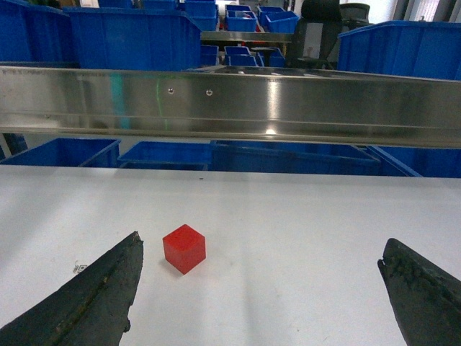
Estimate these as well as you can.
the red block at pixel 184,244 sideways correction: left by 6.9 centimetres
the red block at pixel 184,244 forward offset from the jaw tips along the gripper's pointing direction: 16.0 centimetres
